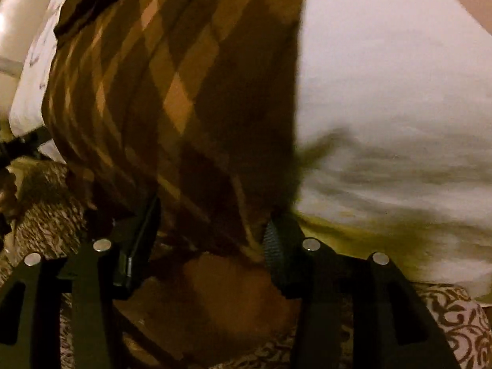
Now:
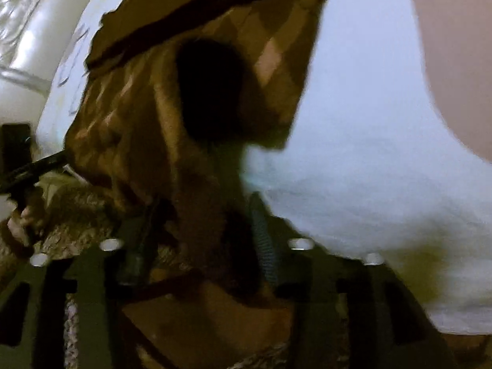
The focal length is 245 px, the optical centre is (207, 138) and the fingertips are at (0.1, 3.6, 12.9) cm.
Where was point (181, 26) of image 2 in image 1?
out of view
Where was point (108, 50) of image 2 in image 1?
[78, 8]
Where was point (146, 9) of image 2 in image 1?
out of view
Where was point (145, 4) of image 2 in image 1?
out of view
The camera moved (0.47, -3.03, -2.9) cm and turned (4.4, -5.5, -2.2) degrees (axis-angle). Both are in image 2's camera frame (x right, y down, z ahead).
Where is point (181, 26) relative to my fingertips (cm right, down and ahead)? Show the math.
Same point in image 1: out of view, so can't triangulate
Estimated depth: about 19.2 cm
Right of the camera: about -2.2 cm
Down from the camera: about -9.5 cm
From the fingertips = (right, down, depth) - fingertips = (-2.2, -9.5, 19.2) - (0.1, 3.6, 12.9) = (-2.3, -13.1, 6.3) cm
If I closed now, would that point be between the fingertips? no
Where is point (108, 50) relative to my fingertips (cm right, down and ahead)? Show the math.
Same point in image 1: (78, 8)
Lens distortion: too large to triangulate
Estimated depth: about 28.2 cm
Right of the camera: about -12.7 cm
Down from the camera: about -11.3 cm
From the fingertips = (right, down, depth) - fingertips = (-12.7, -11.3, 28.2) - (0.1, 3.6, 12.9) = (-12.8, -14.9, 15.3) cm
If I closed now, would that point be between the fingertips? no
